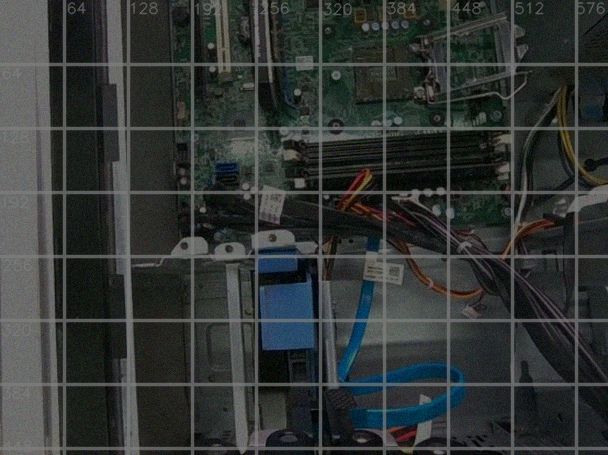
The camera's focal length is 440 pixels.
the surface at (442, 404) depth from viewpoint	17.0 cm
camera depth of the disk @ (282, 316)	17.2 cm
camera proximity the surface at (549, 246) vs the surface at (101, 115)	The surface at (101, 115)
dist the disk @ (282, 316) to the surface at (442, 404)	7.2 cm
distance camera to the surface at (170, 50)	33.2 cm
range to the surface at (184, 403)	29.2 cm
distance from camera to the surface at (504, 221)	31.8 cm
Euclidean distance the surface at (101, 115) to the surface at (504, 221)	27.2 cm
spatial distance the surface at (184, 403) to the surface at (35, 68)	29.3 cm
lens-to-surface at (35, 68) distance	35.2 cm
